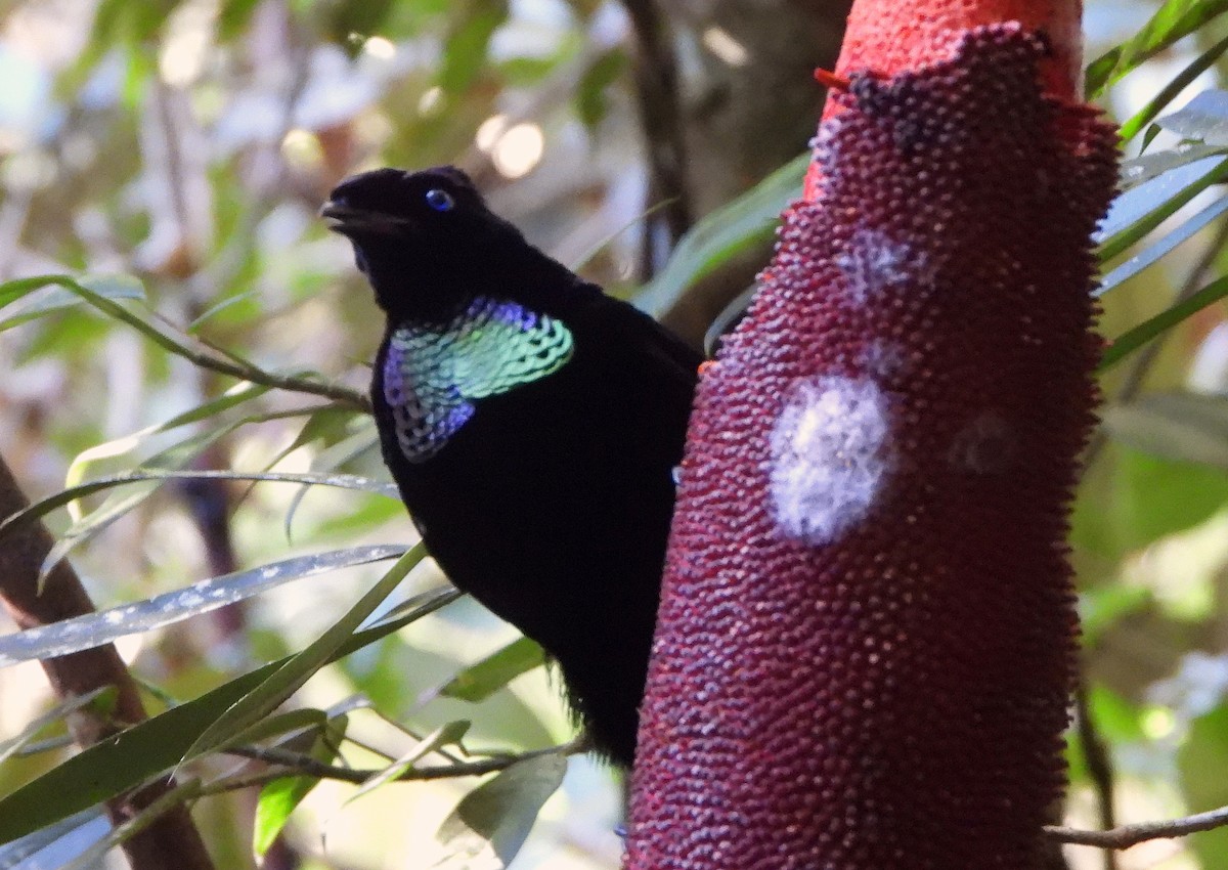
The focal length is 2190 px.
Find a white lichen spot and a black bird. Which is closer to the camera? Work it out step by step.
White lichen spot: at (829, 457), depth ≈ 53.5 cm
Black bird: at (522, 427), depth ≈ 69.0 cm
Comparison: 53.5 < 69.0
Closer to the camera: white lichen spot
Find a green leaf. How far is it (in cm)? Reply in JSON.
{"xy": [301, 665], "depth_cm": 59.7}
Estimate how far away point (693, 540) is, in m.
0.55
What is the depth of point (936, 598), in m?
0.52
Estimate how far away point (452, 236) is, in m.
0.75
